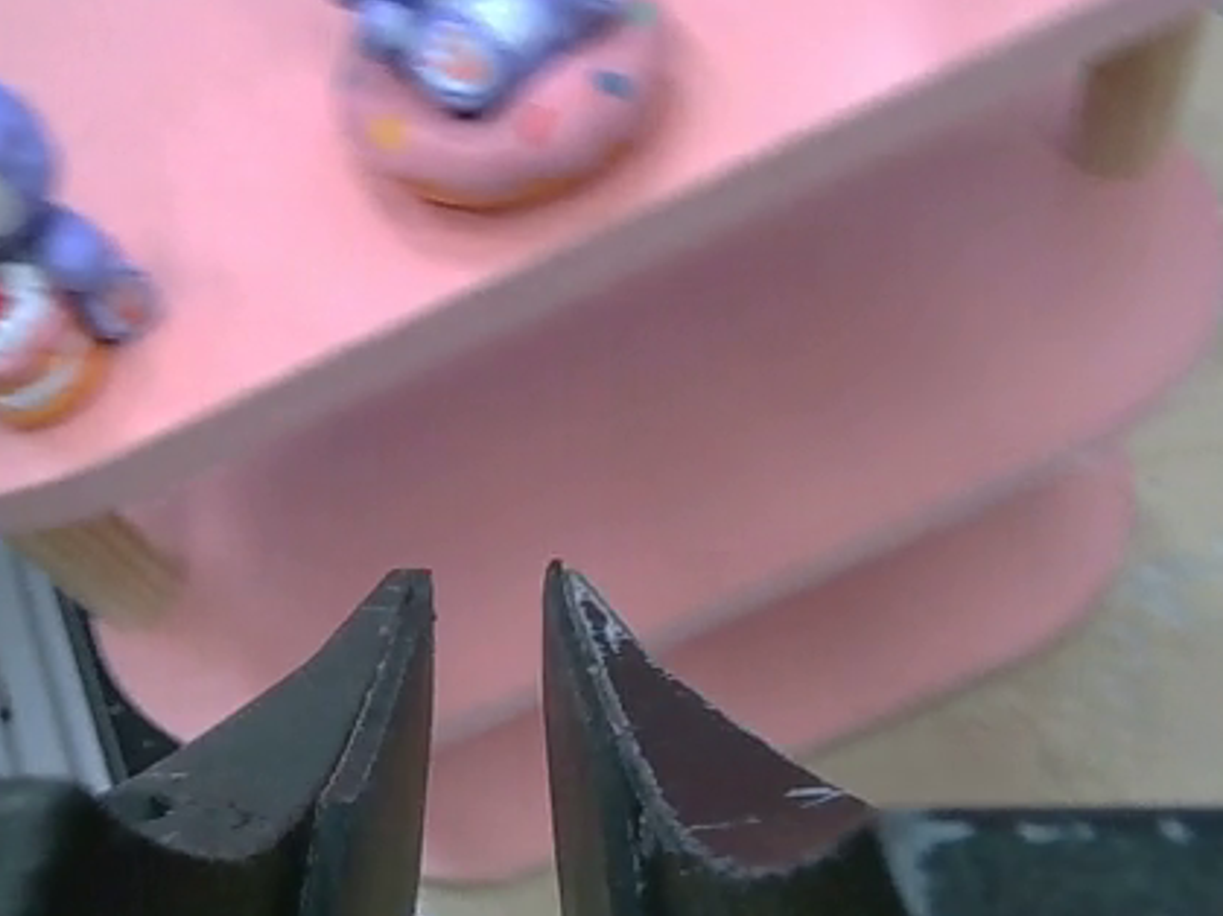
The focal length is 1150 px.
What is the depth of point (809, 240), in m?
0.395
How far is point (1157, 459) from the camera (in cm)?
52.3
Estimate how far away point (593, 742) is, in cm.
9.0
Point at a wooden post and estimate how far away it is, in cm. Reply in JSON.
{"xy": [97, 558], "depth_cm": 35.3}
